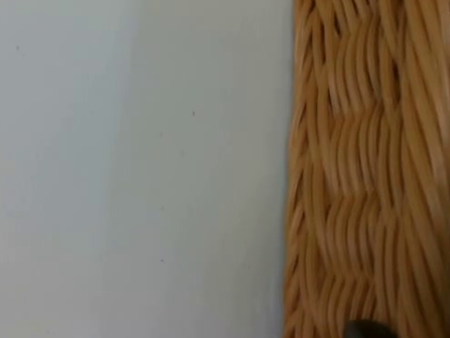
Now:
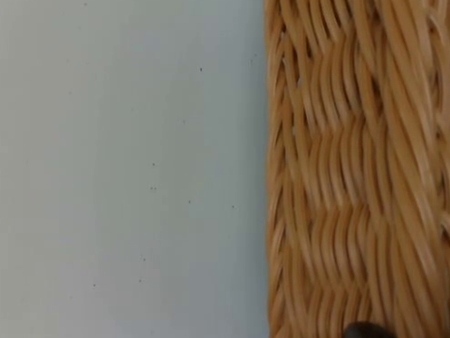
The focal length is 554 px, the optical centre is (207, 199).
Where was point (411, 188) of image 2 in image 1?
moved
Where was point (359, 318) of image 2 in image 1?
moved
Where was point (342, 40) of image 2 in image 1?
moved
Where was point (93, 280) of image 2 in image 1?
out of view
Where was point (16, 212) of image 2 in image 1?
out of view
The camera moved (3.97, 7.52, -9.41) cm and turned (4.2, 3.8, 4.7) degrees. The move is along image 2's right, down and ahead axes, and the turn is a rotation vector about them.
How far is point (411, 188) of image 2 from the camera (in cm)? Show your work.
Same point in image 1: it moved, so can't triangulate
Estimated depth ~ 11.7 cm
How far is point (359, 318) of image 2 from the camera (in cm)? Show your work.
Same point in image 1: it moved, so can't triangulate
Estimated depth ~ 13.1 cm
